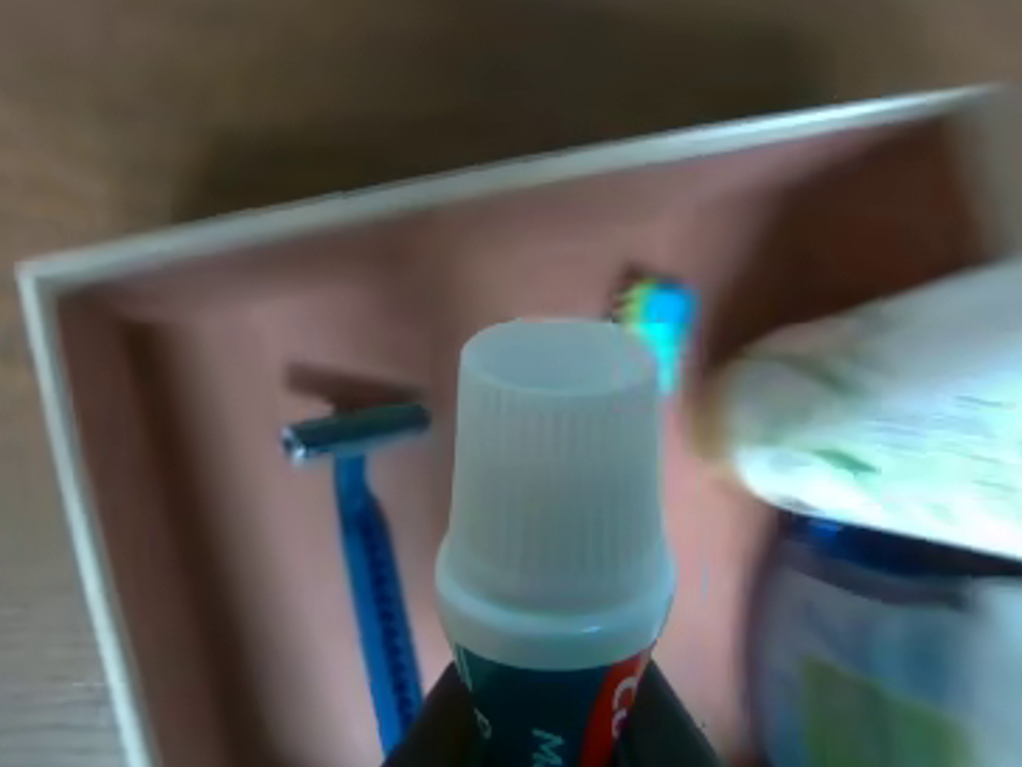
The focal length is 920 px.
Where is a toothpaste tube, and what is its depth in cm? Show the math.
Pixel: (557, 577)
Edge pixels: (442, 602), (669, 602)
Size in the image = 669 - 442 = 227 px
Actual size ~ 1.9 cm
Distance from the camera = focal length * actual size / size in the image = 920 * 1.9 / 227 = 7.7 cm
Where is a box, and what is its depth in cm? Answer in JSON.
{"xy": [812, 209], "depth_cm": 26.3}
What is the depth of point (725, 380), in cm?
24.9
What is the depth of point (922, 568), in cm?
20.5
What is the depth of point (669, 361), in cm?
26.3
